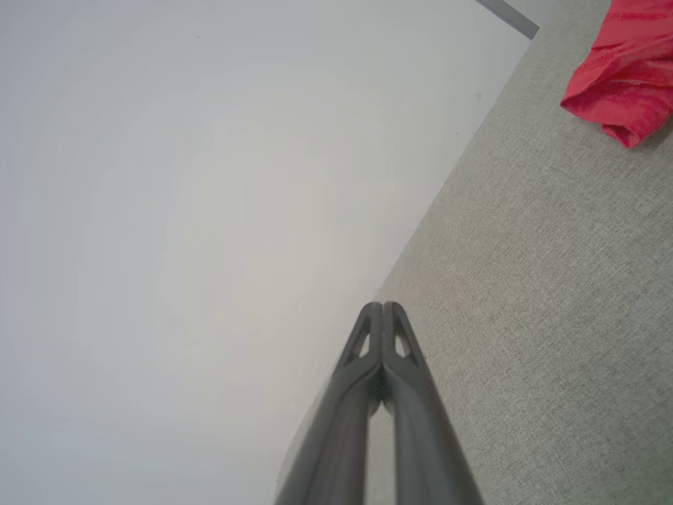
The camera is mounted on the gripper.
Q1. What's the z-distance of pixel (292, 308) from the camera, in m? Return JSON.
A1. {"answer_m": 0.738}

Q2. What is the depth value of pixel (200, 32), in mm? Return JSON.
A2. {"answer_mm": 515}

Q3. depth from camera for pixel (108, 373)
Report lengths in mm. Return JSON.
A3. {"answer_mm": 865}

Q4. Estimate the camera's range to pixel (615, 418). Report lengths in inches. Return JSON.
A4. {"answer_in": 5.2}

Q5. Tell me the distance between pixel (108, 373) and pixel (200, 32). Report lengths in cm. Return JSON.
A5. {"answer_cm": 77.3}

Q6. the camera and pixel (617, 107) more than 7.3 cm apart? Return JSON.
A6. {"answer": true}

